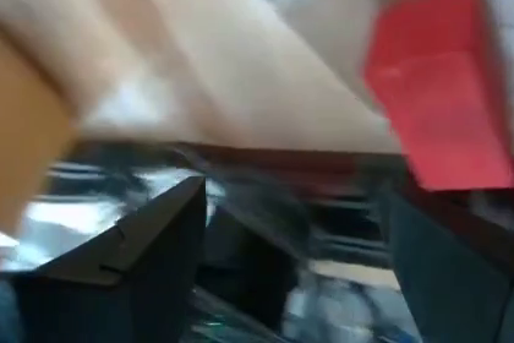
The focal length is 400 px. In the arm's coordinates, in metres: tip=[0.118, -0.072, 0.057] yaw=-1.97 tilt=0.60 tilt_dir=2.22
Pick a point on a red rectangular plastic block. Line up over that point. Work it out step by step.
Red rectangular plastic block: pixel (439, 86)
Spot straight below the gripper: (344, 41)
Offset right in the image ≈ 0.032 m
Offset up in the image ≈ 0.018 m (measured parallel to the ground, though from here the point appears below the landing spot)
Image right, in the arm's axes = (cos(yaw), sin(yaw)) = (cos(-1.97), sin(-1.97)) = (-0.389, -0.921)
Image up, in the arm's axes = (-sin(yaw), cos(yaw)) = (0.921, -0.389)
Move = offset right × image right + offset up × image up = 0.032 × (-0.389, -0.921) + 0.018 × (0.921, -0.389) = (0.004, -0.036) m
New position = tip + move = (0.118, -0.072) + (0.004, -0.036) = (0.122, -0.108) m
Distance to move = √(0.004² + (-0.036)²) = 0.036 m
Lined up already (within 0.02 m)? 0.036 ≥ 0.02, so no
